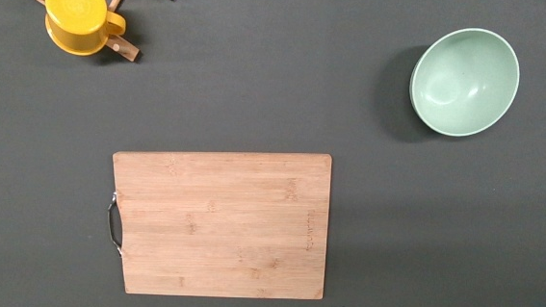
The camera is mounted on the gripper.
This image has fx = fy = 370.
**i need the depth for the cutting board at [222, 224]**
586 millimetres, roughly.

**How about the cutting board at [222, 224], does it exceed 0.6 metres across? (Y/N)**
N

